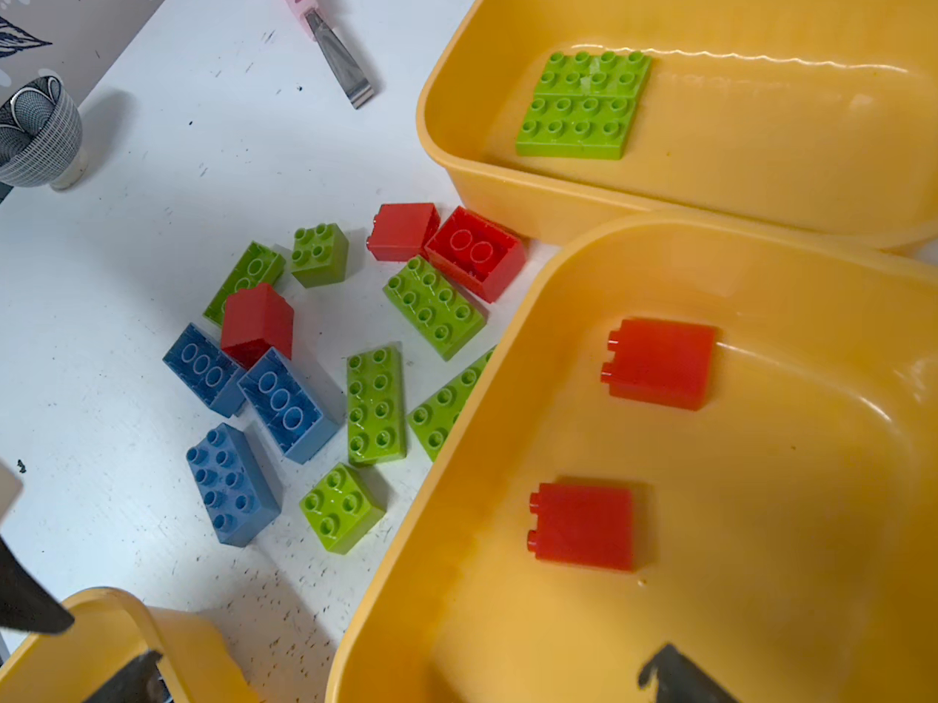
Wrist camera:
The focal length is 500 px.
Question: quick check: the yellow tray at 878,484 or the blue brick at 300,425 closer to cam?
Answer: The yellow tray is closer to the camera.

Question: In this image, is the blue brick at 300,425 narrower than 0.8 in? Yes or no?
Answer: no

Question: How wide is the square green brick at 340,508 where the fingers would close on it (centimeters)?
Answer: Approximately 3.6 cm.

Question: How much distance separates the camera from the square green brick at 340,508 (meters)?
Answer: 0.259 m, roughly.

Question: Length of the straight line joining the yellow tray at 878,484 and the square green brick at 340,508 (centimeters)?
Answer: Estimated: 22.9 cm.

